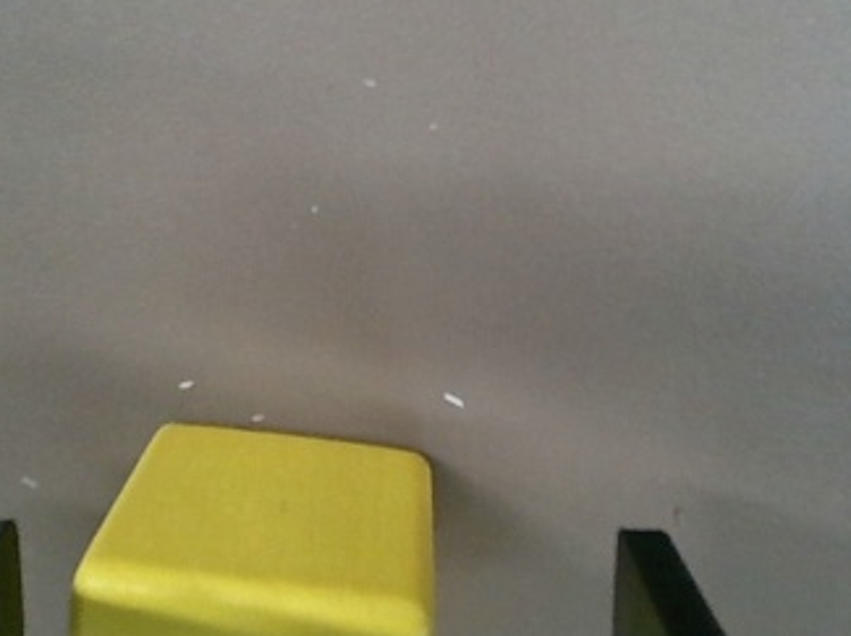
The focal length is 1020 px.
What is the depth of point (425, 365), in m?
0.177
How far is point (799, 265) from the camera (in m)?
0.173
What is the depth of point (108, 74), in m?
0.168
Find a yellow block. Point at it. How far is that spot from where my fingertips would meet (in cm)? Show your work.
Where the fingertips would meet: pixel (327, 553), depth ≈ 16.4 cm
Yellow block: pixel (257, 571), depth ≈ 13.7 cm
Forward = object depth - fingertip depth = 13.7 - 16.4 = -2.7 cm
Right of the fingertips ≈ -0.8 cm
Down from the fingertips ≈ -0.7 cm
Total distance = sqrt(forward^2 + right^2 + down^2) = sqrt((-2.7)^2 + (-0.8)^2 + (-0.7)^2) = 2.9 cm
